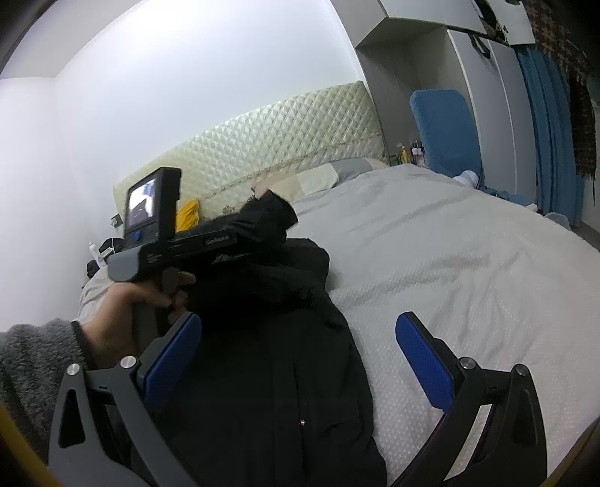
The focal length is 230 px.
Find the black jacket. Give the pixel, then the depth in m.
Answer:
[270,375], 0.242 m

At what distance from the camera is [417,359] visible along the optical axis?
0.086 m

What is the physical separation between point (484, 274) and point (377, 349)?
22.5 cm

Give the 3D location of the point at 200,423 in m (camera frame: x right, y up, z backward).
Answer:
(-0.109, -0.196, -0.182)

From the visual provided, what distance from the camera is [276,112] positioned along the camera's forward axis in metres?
1.084

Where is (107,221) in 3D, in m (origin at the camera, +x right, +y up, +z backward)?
(-1.496, 0.202, -1.332)

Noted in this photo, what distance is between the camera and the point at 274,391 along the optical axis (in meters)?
0.222

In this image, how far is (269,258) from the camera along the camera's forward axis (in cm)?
33.6

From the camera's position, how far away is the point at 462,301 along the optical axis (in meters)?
0.261

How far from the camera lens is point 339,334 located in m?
0.260

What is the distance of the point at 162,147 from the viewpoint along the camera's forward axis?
3.813ft

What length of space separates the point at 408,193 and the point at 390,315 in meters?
0.494

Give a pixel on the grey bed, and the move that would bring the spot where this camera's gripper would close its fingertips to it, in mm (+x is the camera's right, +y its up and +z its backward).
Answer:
(469,270), offset (282, -2, -175)

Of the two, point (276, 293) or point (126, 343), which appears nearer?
point (126, 343)

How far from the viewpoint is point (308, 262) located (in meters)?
0.364

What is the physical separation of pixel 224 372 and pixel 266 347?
0.066 m

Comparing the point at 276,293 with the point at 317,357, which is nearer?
the point at 317,357

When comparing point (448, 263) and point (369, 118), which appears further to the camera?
point (369, 118)

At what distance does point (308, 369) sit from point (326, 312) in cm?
7.7
